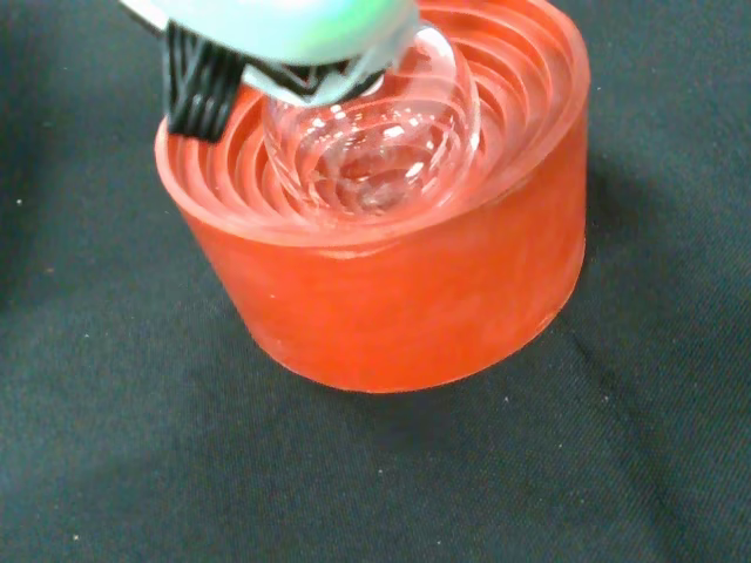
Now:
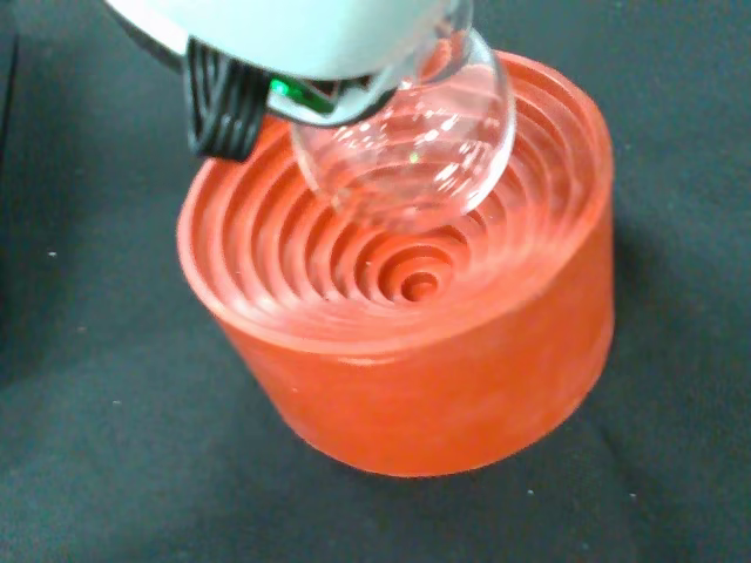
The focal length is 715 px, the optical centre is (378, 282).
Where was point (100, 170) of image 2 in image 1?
[68, 123]
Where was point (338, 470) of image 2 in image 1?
[315, 389]
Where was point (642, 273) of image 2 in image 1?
[613, 201]
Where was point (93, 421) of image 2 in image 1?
[62, 355]
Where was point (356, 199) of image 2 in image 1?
moved
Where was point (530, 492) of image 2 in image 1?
[507, 399]
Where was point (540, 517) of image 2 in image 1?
[516, 422]
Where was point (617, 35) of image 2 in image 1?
out of view
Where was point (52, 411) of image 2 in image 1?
[19, 347]
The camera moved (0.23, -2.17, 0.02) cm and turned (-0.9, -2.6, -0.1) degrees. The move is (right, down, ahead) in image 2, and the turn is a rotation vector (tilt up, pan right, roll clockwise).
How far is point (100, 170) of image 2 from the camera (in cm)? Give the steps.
In image 1: (68, 123)
Lens distortion: small
Corrected for the turn = (68, 123) rotated by (0.9, 2.6, 0.1) degrees = (105, 114)
Parallax in y = 114 − 170 = -56 px
Pixels from centre = 114 − 282 = -168 px
Depth = (focal length × move down − pixels from centre × move ahead) / parallax = (715 × (-2.17) − (-168) × 0.02) / (-56) = (-1551.55 − (-3.36)) / (-56) = -1548.19 / (-56) = 27.6 cm
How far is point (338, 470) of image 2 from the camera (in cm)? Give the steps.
In image 1: (315, 389)
Lens distortion: small
Corrected for the turn = (315, 389) rotated by (0.9, 2.6, 0.1) degrees = (348, 377)
Parallax in y = 377 − 470 = -93 px
Pixels from centre = 377 − 282 = 95 px
Depth = (focal length × move down − pixels from centre × move ahead) / parallax = (715 × (-2.17) − 95 × 0.02) / (-93) = (-1551.55 − 1.9) / (-93) = -1553.45 / (-93) = 16.7 cm
